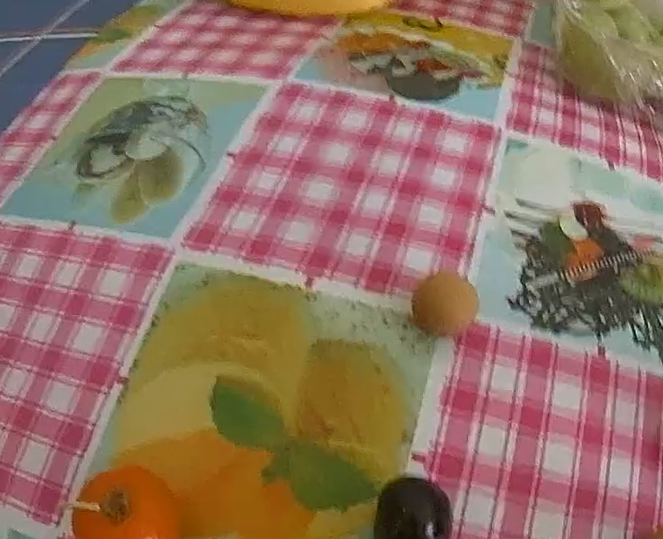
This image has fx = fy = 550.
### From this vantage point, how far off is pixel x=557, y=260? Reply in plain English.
The depth is 24.1 centimeters.

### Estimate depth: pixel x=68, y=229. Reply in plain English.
Somewhere near 25.5 centimeters.

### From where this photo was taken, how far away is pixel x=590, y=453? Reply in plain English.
Somewhere near 18.6 centimeters.

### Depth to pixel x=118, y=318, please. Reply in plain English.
I'd say 22.4 centimeters.

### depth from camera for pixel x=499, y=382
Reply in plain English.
Maybe 20.4 centimeters.

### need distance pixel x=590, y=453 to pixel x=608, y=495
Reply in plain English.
Somewhere around 1.8 centimeters.

